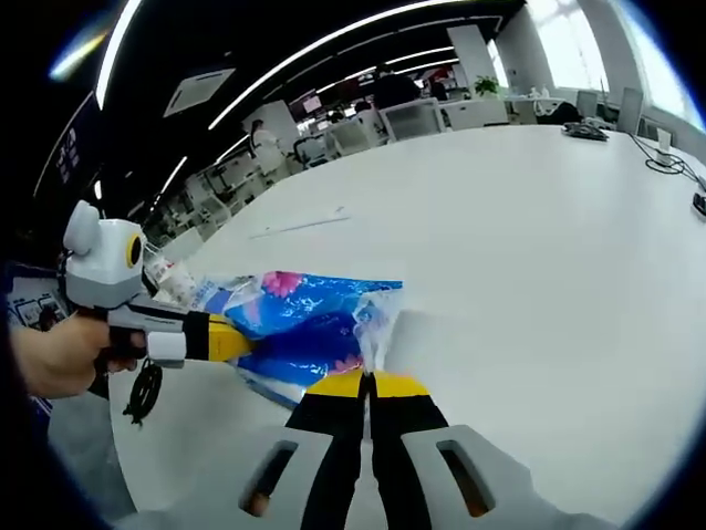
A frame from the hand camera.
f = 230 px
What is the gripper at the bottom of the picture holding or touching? The edge of a clear and blue plastic bag.
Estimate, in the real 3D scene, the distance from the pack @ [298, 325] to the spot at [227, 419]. 4.7 inches.
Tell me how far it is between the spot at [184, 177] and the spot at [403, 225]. 238.5 inches.
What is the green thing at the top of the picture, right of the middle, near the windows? It is a leafy green plant.
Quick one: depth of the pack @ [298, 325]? 6.2 inches.
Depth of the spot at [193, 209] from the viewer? 180.4 inches.
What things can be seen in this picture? A white table, a blue plastic bag with pink flowers, two grippers with yellow tips, a hand, cables, a plant, and office desks and chairs in the background.
